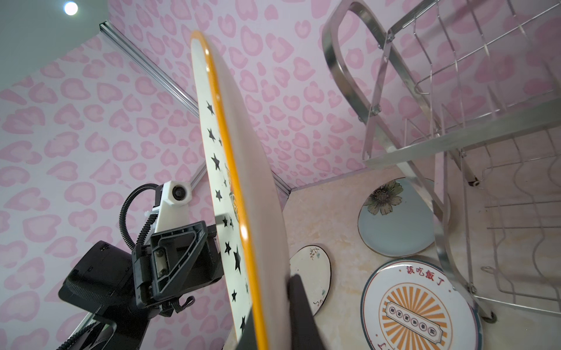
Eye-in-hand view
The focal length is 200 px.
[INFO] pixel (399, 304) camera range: 36.4 cm
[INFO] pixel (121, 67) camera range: 72.9 cm
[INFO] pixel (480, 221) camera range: 35.1 cm
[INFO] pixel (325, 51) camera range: 19.5 cm
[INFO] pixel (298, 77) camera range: 56.3 cm
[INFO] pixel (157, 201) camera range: 28.3 cm
